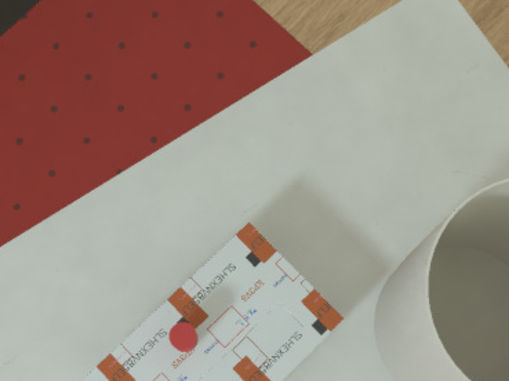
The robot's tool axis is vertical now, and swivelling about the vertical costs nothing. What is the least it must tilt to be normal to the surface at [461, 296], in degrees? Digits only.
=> 0
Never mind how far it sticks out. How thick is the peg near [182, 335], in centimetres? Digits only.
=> 1.9
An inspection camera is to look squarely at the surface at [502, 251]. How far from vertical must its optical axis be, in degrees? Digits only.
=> 88
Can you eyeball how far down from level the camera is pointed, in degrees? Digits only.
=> 76
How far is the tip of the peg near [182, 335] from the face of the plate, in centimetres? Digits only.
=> 2.9
